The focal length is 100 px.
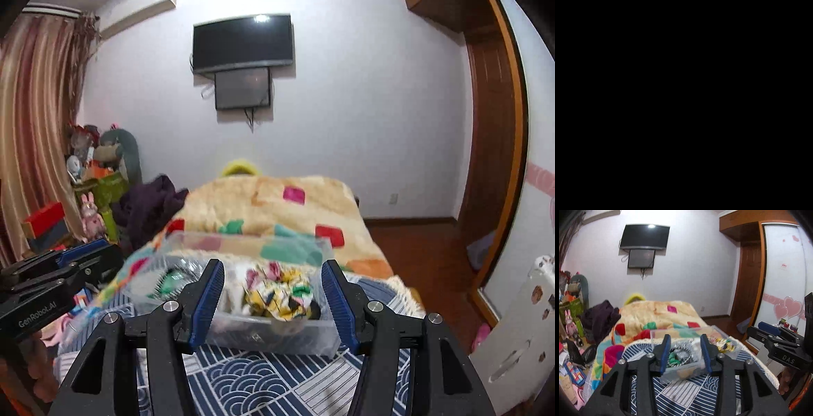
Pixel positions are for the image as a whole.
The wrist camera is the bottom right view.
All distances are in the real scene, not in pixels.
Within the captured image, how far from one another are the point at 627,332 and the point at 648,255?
1131mm

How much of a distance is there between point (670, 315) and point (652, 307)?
0.589ft

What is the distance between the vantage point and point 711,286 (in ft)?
6.174

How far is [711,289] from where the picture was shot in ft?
6.269

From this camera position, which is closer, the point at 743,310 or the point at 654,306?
the point at 654,306

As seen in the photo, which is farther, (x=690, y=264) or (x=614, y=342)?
(x=690, y=264)

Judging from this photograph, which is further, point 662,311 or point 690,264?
point 690,264

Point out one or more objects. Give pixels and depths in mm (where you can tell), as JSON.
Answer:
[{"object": "yellow patterned scrunchie", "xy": [725, 343], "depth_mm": 232}, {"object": "black-and-white striped scrunchie", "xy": [684, 351], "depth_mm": 228}, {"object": "blue patterned cloth", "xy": [686, 392], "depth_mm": 177}, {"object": "clear plastic box", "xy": [724, 335]}, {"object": "TV", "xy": [645, 237], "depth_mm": 1006}, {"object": "dark garment", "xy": [600, 317]}]

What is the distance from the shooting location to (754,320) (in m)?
1.142

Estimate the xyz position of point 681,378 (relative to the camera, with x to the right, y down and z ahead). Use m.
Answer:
(-0.011, 0.165, 0.205)

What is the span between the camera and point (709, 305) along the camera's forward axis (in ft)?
6.714

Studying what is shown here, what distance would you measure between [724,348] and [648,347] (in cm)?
25.1

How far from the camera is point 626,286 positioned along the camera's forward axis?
1236 millimetres

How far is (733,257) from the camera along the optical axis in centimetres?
184.5

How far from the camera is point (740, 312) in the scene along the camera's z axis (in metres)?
1.992

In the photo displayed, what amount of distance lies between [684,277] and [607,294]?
130.8 centimetres

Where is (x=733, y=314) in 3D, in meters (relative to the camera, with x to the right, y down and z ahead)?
(1.178, 0.039, 2.201)

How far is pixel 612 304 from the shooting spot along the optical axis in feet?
4.008
